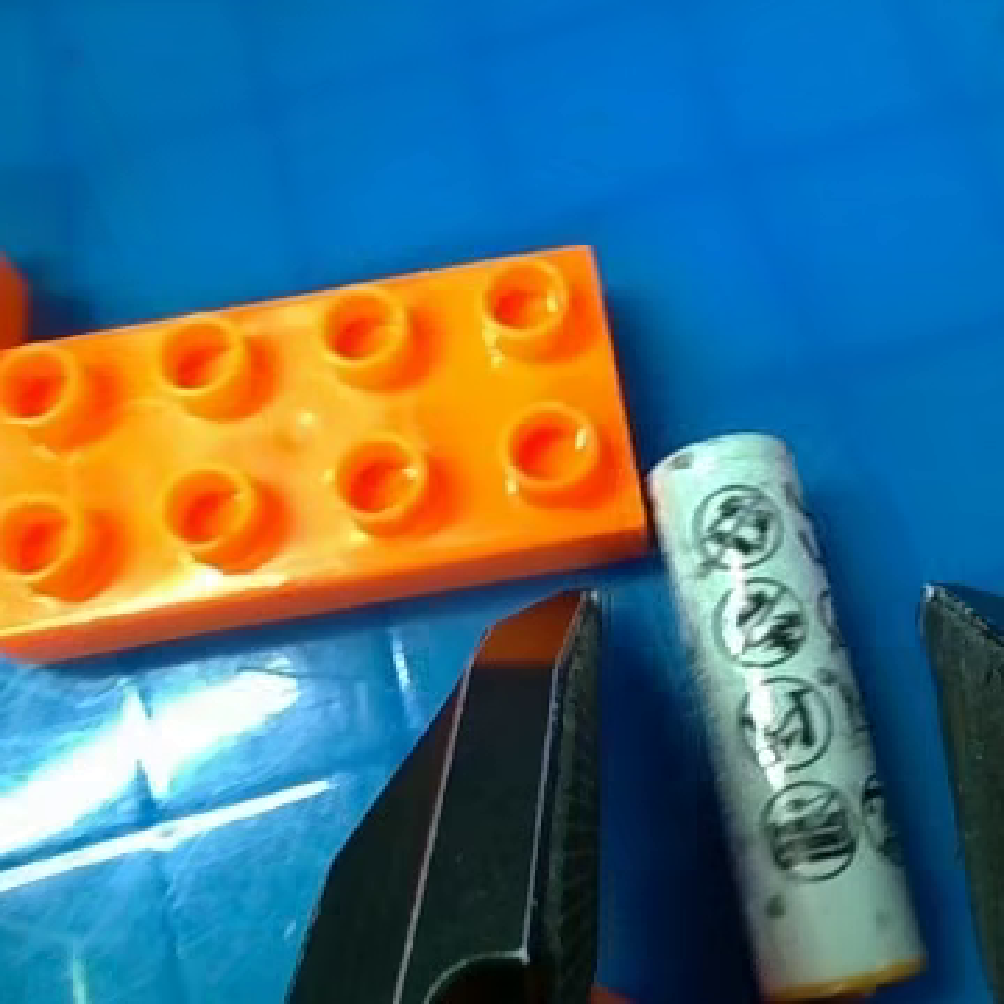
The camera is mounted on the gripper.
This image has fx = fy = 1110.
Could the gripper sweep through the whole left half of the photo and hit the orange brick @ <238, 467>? yes
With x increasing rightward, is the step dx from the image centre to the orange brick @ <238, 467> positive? no
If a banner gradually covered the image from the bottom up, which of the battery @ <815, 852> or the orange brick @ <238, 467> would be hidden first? the battery
